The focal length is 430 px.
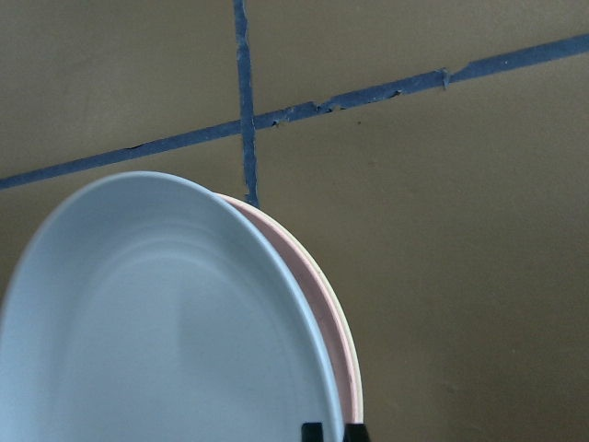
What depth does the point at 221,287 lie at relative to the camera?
219mm

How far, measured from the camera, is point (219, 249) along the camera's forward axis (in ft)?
0.743

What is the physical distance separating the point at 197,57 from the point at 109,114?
0.086m

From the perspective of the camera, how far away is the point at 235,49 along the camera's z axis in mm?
297

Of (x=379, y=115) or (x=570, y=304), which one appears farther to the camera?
(x=379, y=115)

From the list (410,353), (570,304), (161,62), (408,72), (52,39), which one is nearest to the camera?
(570,304)

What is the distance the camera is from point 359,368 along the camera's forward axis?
0.762 ft

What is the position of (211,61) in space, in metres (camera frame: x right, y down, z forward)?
(-0.060, -0.113, 0.303)

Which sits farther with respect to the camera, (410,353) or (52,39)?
(52,39)

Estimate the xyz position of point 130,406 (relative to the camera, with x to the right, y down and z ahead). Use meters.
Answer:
(-0.085, 0.096, 0.219)

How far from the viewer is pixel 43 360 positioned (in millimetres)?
234

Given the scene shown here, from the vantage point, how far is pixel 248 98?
11.28 inches

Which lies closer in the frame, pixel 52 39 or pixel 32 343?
pixel 32 343

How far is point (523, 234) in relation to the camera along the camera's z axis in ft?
0.701

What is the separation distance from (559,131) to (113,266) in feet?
0.796

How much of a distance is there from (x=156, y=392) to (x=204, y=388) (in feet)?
0.093

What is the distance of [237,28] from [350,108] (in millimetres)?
107

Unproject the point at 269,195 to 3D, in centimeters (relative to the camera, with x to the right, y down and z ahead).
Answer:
(-1.7, -1.5, 26.9)

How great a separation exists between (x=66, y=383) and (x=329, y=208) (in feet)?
0.578

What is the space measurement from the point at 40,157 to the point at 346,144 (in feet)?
0.868

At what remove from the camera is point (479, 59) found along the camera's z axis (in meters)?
0.234

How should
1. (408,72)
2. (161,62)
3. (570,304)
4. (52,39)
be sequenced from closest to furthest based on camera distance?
(570,304), (408,72), (161,62), (52,39)

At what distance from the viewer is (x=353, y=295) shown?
0.240 m
